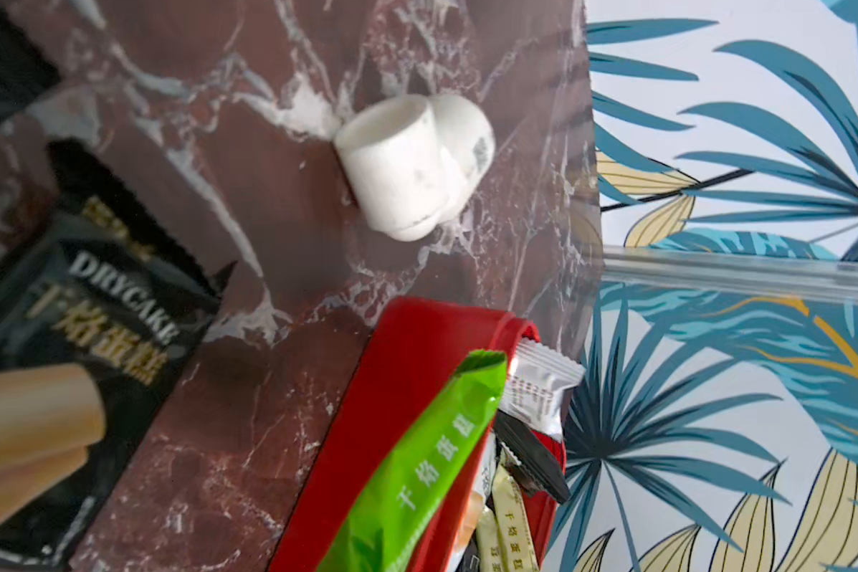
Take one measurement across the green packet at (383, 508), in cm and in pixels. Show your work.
Physical size ≈ 1.5 cm
Endpoints: (359, 495), (423, 531)
Apparent size = √((423 - 359)² + (531 - 495)²) = 73 px
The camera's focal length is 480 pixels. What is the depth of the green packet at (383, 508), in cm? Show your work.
Depth = focal length · physical size / apparent size = 480 · 1.5 / 73 = 9.9 cm
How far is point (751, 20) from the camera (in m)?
0.399
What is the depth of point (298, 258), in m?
0.164
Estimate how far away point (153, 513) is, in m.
0.132
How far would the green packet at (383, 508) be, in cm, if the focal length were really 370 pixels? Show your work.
Depth = focal length · physical size / apparent size = 370 · 1.5 / 73 = 7.6 cm
